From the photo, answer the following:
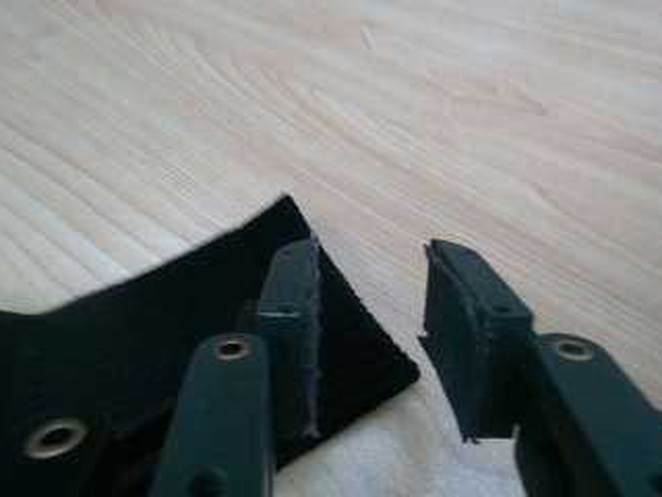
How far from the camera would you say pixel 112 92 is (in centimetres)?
22.8

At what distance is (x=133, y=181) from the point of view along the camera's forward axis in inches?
7.48

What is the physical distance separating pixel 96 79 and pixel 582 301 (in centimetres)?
24.8

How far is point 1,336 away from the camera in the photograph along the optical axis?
14.0cm

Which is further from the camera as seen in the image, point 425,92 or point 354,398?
point 425,92

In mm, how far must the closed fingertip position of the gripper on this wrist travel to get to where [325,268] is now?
45

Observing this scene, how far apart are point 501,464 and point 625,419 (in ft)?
0.26

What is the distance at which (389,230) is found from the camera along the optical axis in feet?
0.56

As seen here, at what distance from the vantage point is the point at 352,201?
180mm

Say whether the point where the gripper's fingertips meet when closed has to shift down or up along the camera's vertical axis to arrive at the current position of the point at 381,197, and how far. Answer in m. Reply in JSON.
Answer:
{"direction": "up", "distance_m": 0.027}

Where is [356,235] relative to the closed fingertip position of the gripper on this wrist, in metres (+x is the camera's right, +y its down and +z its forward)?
(0.000, -0.011, 0.058)

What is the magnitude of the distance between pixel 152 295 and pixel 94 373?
0.03m

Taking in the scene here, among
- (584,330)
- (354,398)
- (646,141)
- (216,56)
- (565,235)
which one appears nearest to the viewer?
(354,398)

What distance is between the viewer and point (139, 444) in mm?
60

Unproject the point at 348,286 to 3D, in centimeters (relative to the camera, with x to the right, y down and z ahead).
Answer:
(0.6, 1.3, 15.4)

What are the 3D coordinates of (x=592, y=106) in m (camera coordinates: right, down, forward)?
(0.124, -0.067, 0.211)

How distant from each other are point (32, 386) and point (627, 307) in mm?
186

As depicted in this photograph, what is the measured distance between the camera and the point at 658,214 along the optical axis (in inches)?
6.75

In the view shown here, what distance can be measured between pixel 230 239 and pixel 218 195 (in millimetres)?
25

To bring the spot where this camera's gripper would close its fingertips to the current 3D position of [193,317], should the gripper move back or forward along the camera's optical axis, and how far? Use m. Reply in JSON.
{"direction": "forward", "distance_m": 0.034}

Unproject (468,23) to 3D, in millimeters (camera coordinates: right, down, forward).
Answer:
(79, -130, 258)

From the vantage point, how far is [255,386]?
6.3 cm

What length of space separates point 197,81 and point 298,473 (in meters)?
0.19

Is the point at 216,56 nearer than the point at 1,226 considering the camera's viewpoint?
No

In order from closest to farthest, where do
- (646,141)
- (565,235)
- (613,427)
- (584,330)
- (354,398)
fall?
1. (613,427)
2. (354,398)
3. (584,330)
4. (565,235)
5. (646,141)

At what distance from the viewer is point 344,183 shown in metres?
0.18

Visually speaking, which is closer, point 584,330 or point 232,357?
point 232,357
